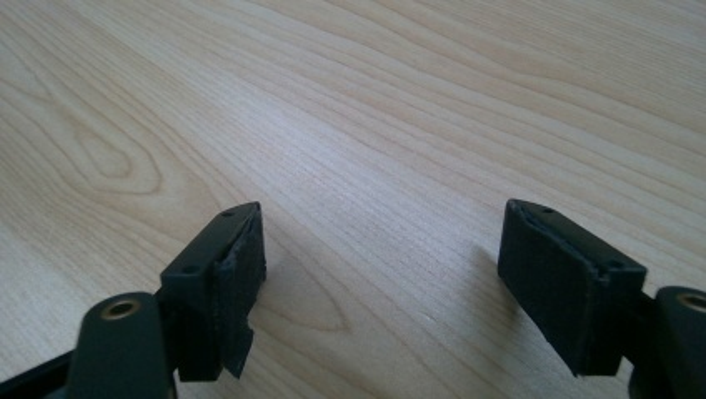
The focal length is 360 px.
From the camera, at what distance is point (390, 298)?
0.105m

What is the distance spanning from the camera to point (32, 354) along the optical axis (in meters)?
0.099

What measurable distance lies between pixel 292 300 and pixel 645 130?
138mm

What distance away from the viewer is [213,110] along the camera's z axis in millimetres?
141

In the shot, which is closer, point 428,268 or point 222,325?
point 222,325

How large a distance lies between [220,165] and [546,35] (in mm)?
149

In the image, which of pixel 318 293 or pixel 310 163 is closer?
pixel 318 293

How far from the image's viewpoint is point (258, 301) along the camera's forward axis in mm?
105

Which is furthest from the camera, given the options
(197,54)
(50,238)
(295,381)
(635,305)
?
(197,54)

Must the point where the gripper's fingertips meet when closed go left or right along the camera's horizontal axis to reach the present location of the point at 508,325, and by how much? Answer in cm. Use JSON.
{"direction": "right", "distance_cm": 3.5}

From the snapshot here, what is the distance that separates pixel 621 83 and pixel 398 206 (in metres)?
0.107

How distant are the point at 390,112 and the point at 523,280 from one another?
8.1 centimetres

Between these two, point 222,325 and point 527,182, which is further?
point 527,182

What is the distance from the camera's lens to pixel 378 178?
12.4 cm

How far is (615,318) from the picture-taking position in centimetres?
6.1

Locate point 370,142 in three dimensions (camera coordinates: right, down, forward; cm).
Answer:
(0.7, -2.1, 13.2)

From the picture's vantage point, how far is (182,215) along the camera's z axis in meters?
0.119

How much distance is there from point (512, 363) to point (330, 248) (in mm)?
59

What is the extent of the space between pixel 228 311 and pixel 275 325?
3.8 centimetres

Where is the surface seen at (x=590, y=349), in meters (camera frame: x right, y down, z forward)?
(0.042, 0.027, 0.064)

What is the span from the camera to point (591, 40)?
15.6cm

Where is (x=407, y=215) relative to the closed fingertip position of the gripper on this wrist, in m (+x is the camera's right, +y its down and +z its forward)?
(0.009, -0.001, 0.005)

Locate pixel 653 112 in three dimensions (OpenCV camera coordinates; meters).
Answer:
(0.114, -0.033, 0.135)

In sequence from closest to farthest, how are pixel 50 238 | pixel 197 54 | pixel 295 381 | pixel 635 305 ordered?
1. pixel 635 305
2. pixel 295 381
3. pixel 50 238
4. pixel 197 54

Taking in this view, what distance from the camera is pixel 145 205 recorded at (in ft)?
0.398

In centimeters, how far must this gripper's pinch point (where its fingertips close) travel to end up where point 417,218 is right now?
1.3

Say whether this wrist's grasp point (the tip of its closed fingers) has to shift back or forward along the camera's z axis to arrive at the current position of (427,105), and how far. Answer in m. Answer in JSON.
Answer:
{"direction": "forward", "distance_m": 0.028}
